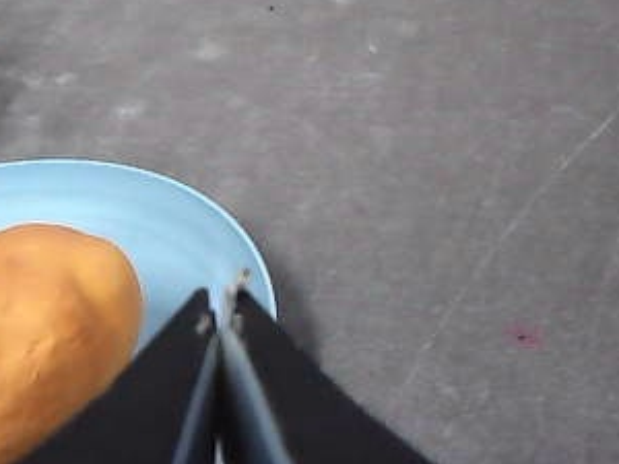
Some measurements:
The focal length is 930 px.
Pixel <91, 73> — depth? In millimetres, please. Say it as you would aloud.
four hundred sixty-two millimetres
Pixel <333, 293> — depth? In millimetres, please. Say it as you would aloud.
three hundred twenty millimetres
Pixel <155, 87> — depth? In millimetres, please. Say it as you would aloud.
four hundred forty-four millimetres
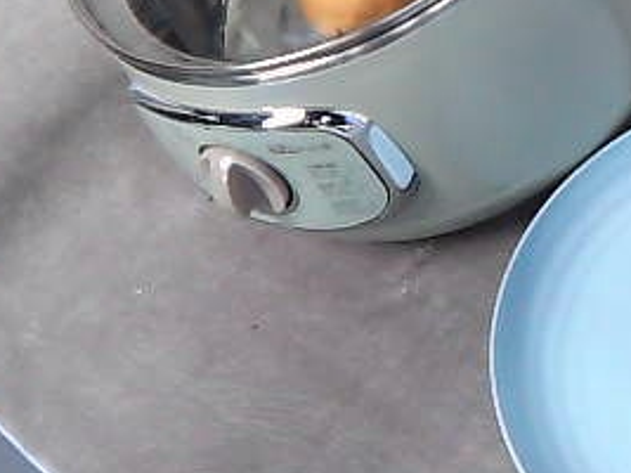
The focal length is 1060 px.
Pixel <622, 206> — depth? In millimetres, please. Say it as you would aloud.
four hundred seventeen millimetres
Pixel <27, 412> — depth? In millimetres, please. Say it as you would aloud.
five hundred twenty-one millimetres
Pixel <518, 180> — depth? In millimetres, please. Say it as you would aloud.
four hundred ten millimetres
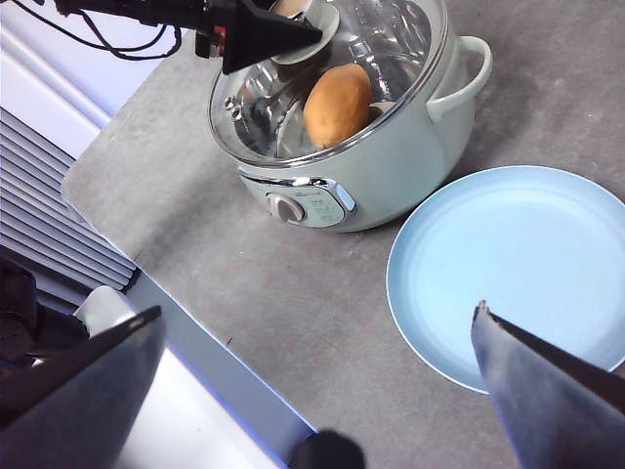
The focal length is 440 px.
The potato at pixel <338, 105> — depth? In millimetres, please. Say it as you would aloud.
four hundred twenty-four millimetres
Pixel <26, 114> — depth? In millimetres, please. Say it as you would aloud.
one thousand two hundred seventy-one millimetres
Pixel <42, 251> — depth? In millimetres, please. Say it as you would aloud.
one thousand four hundred sixty millimetres
